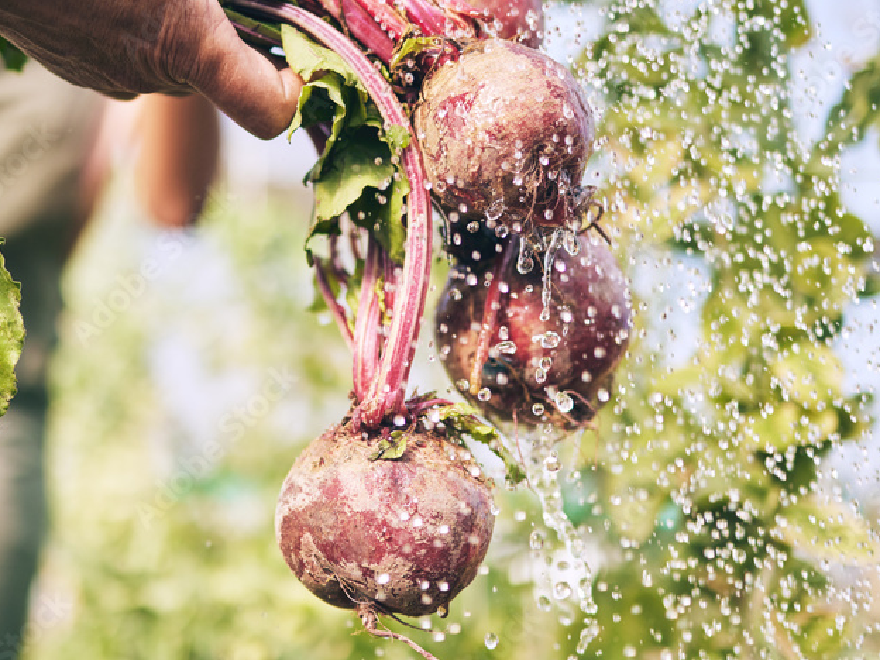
> How far from the camera would you say the spot at pixel <569, 380> is (m)? Leave out the unit.
0.405
> Give me the range from the camera to the beetroot @ <385, 522>. In m, please. Leave out the unit.
0.347
> please estimate depth for the spot at pixel <0, 333>
In m, please. Leave out the unit.
0.339
> What's the distance to the spot at pixel <557, 286> from the camera position (m)? Leave out the unit.
0.395
